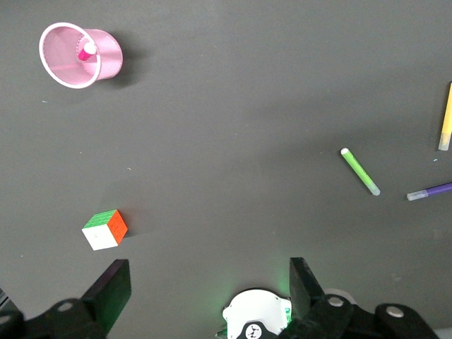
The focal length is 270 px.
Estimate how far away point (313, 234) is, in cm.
63.8
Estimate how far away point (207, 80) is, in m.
0.503
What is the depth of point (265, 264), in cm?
68.1
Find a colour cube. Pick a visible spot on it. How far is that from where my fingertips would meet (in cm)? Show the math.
Where the fingertips would meet: pixel (211, 276), depth ≈ 16.4 cm
Colour cube: pixel (104, 229), depth ≈ 58.5 cm
Forward = object depth − fingertip depth = 58.5 − 16.4 = 42.1 cm
Right of the fingertips ≈ -25.4 cm
Down from the fingertips ≈ 5.9 cm
Total distance = √(forward² + right² + down²) = √(42.1² + (-25.4)² + 5.9²) = 49.5 cm
